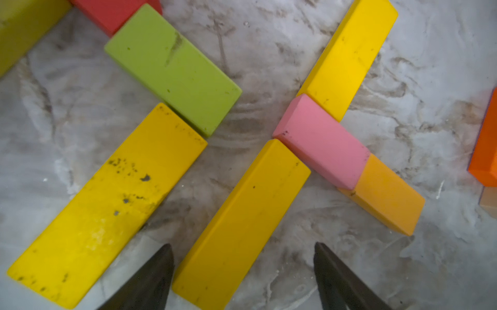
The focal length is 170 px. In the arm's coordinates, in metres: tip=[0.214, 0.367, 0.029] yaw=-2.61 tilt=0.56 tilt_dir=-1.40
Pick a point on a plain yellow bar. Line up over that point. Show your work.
Plain yellow bar: pixel (241, 223)
Where the gripper would land: (245, 253)
Offset right in the image ~ -0.003 m
Offset up in the image ~ 0.016 m
Image right, in the arm's axes = (cos(yaw), sin(yaw)) = (cos(-2.61), sin(-2.61)) = (-0.862, -0.507)
Image up, in the arm's axes = (-sin(yaw), cos(yaw)) = (0.507, -0.862)
Move = offset right * image right + offset up * image up = -0.003 * (-0.862, -0.507) + 0.016 * (0.507, -0.862) = (0.011, -0.012) m
New position = tip + move = (0.214, 0.367) + (0.011, -0.012) = (0.225, 0.355) m
Distance to move = sqrt(0.011**2 + (-0.012)**2) = 0.016 m
Lined up to begin with (within 0.02 m)? 0.016 < 0.02, so yes
